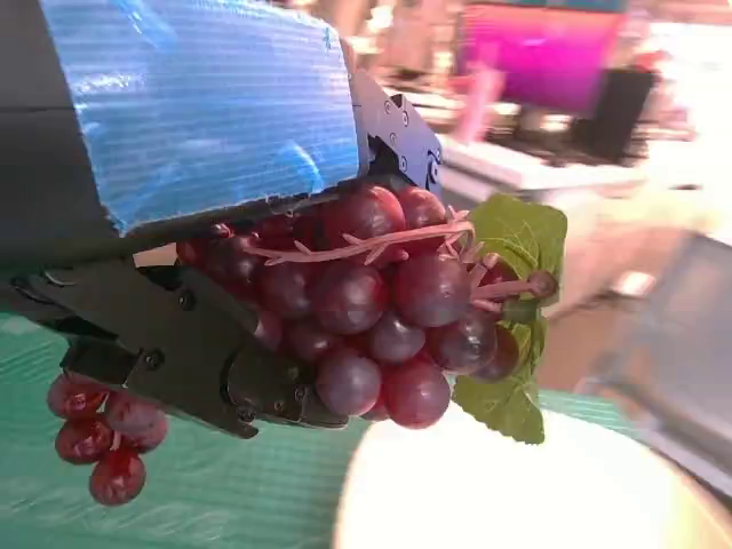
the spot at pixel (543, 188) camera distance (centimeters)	152.3
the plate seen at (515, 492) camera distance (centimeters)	31.7
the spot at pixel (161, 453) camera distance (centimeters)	30.4
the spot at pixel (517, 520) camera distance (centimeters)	30.3
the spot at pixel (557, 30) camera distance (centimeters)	169.3
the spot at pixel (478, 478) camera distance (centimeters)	31.5
